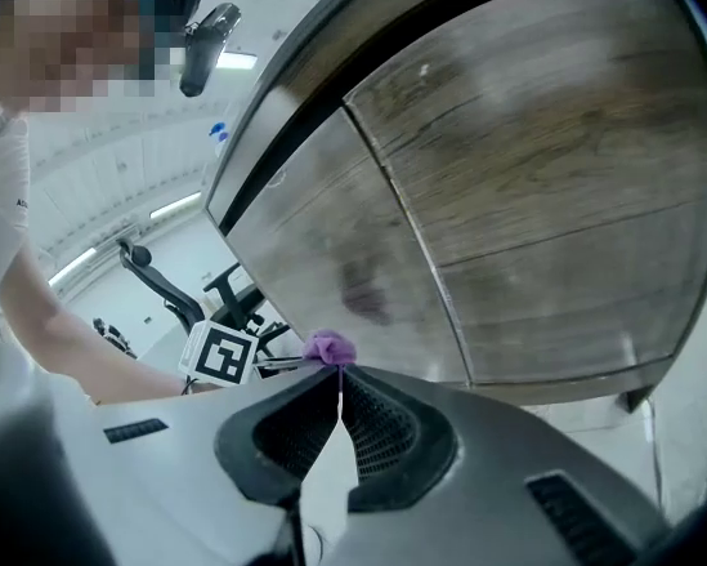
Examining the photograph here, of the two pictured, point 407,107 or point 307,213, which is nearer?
point 407,107

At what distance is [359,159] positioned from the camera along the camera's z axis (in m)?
0.172

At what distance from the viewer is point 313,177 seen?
20.6cm

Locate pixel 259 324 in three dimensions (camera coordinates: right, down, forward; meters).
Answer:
(-0.601, 0.272, 1.162)

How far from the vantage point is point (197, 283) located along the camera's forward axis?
3872mm

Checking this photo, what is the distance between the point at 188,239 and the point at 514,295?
5551 millimetres

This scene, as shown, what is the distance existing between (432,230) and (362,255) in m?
0.092

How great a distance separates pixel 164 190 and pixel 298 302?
14.235ft

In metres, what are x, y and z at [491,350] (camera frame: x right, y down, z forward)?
(0.195, 0.096, 0.241)

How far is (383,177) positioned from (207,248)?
5.377 metres

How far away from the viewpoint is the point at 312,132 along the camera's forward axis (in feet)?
0.564

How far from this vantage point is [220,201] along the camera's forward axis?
31.0 centimetres

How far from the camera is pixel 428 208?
0.575 ft

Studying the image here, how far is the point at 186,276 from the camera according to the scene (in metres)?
3.678

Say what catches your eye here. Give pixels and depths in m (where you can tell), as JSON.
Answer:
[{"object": "cloth", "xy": [330, 351], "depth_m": 0.282}, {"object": "cabinet doors", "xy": [520, 186]}]

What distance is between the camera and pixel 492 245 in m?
0.167

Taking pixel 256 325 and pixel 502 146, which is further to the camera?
pixel 256 325

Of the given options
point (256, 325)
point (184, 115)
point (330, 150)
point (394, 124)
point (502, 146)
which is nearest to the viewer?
point (502, 146)
